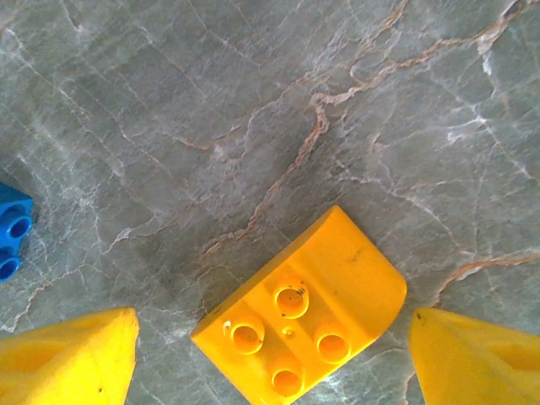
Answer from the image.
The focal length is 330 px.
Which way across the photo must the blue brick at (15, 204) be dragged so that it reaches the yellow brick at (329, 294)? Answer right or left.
Right.

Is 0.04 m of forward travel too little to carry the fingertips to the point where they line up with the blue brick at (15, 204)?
No.

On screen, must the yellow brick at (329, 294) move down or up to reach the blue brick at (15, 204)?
Up.

